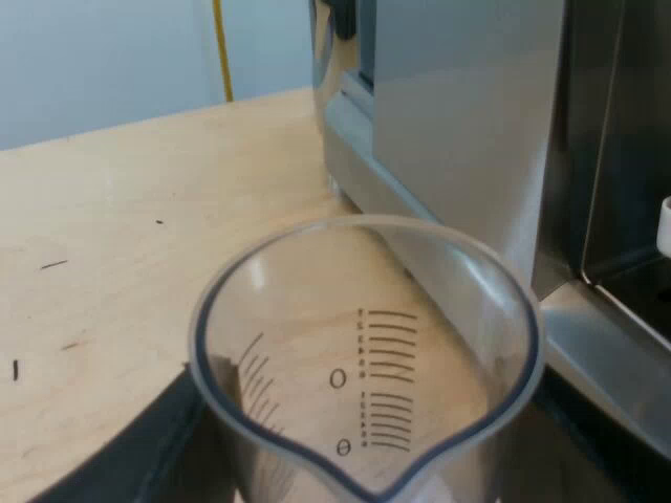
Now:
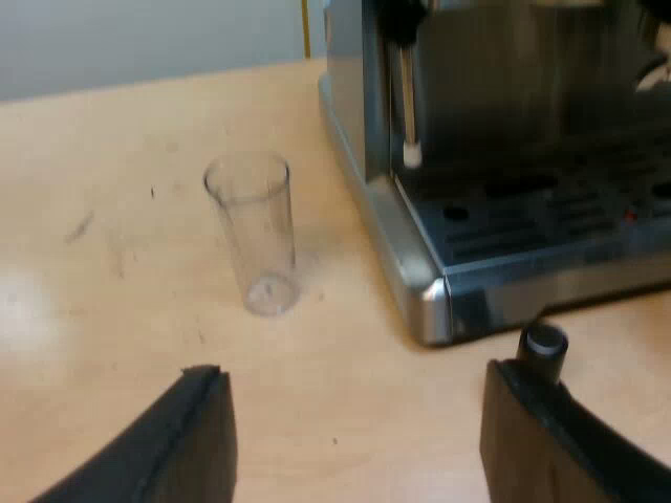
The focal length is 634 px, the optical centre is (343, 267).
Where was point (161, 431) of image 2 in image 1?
on the gripper
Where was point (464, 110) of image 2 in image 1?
out of view
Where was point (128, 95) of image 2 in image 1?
out of view
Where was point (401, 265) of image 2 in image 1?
out of view
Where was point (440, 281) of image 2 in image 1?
out of view
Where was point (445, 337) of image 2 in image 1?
out of view
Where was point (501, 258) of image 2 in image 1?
out of view
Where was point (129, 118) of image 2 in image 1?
out of view
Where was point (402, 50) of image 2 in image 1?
out of view
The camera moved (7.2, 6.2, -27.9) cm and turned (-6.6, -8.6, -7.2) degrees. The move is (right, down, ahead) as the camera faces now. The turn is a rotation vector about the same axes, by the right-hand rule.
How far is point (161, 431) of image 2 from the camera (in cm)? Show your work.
In image 1: it moves with the camera, so can't triangulate
Depth by eye ≈ 8.9 cm
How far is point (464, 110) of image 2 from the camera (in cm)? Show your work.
In image 1: out of view, so can't triangulate
Depth by eye ≈ 45.4 cm
